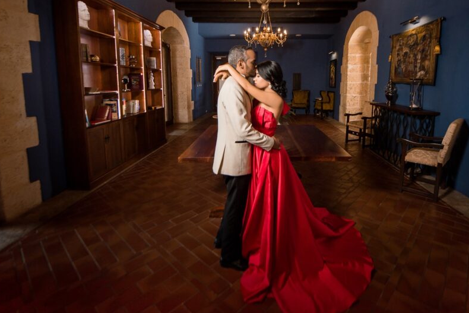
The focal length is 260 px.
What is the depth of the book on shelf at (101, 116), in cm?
356.6
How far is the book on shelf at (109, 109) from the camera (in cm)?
373.2
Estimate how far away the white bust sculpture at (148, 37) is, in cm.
484.0
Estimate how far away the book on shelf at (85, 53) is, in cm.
327.3
